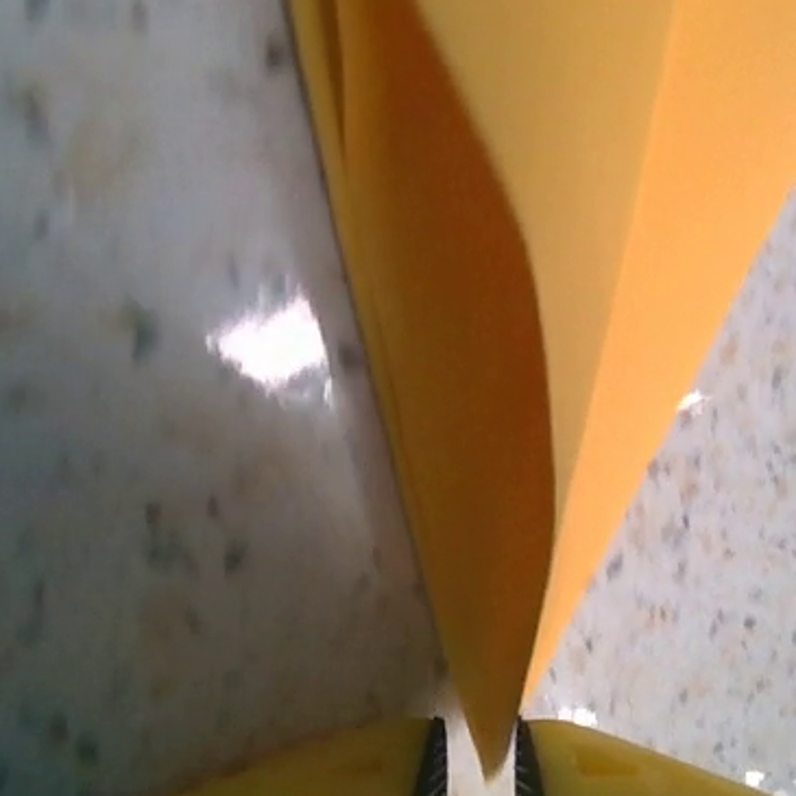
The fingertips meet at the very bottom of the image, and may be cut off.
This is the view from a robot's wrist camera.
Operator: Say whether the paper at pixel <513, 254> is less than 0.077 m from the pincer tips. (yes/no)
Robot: yes
